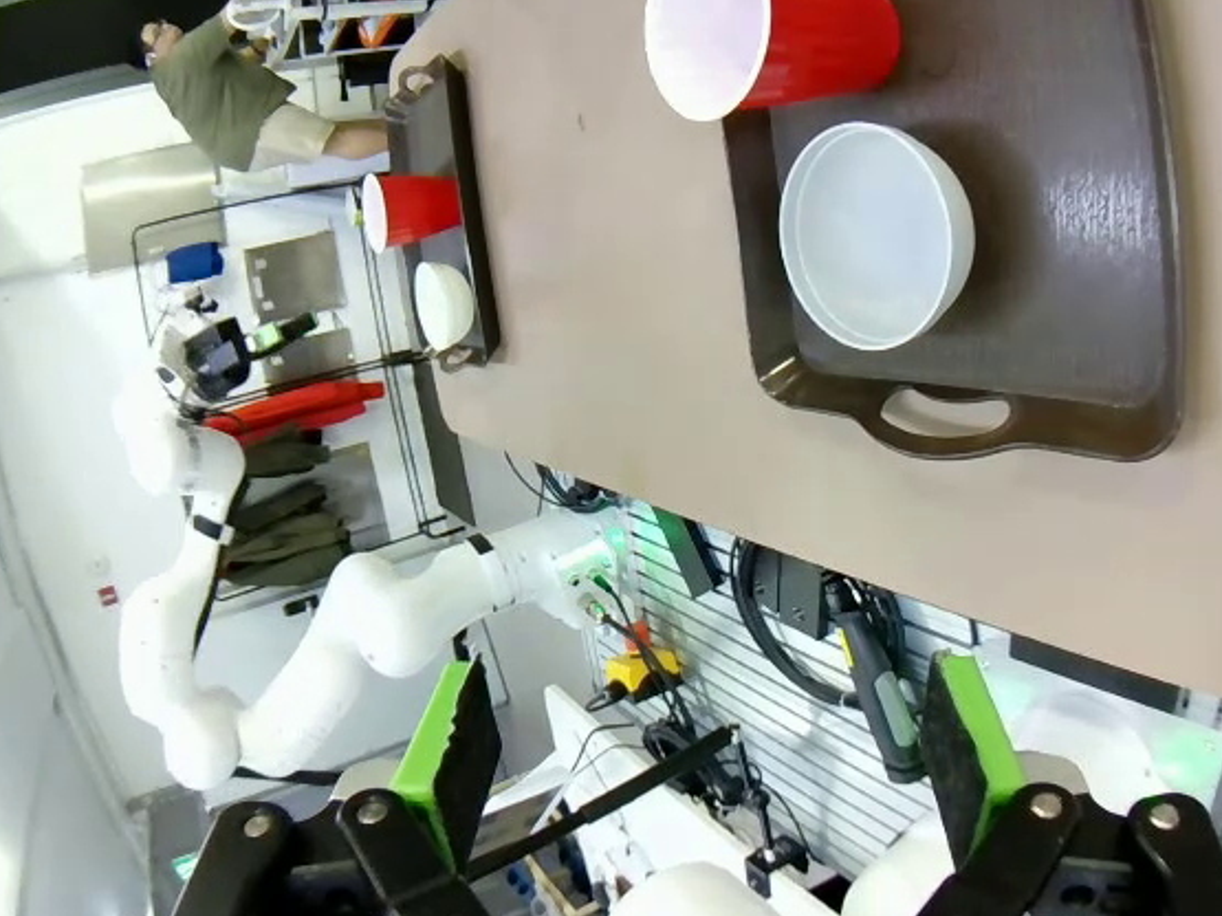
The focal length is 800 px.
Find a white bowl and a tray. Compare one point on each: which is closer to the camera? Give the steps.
White bowl: pixel (875, 210), depth ≈ 41.7 cm
Tray: pixel (1027, 78), depth ≈ 33.1 cm
Depths: 33.1 < 41.7
Closer: tray
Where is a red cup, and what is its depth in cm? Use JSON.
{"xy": [727, 12], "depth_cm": 35.3}
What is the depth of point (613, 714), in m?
1.31
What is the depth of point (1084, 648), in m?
0.39
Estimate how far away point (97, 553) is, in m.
3.41
